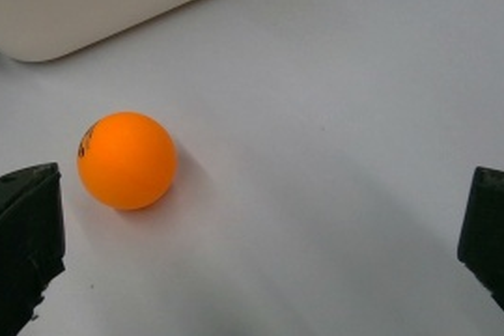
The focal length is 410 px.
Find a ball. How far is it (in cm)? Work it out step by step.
Position in the image: (127, 150)
Edges: (77, 161), (176, 161)
Apparent span = 176 − 77 = 99 px
Real span ≈ 3.8 cm
Distance = focal length × real span / apparent span = 410 × 3.8 / 99 = 15.7 cm
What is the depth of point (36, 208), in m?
0.067
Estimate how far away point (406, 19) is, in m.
0.254
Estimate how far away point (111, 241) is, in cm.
16.9
